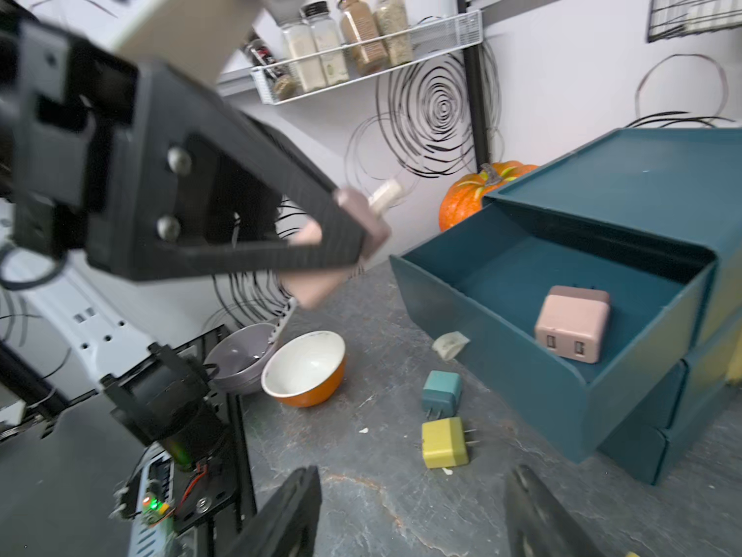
Question: Which direction, left or right, do you sweep the dusty pink cube-shaped plug to get it closer to the gripper, as the camera sees it?
Answer: left

Question: From the viewpoint of someone looking back toward the camera, is the dusty pink cube-shaped plug on their right or left?
Answer: left

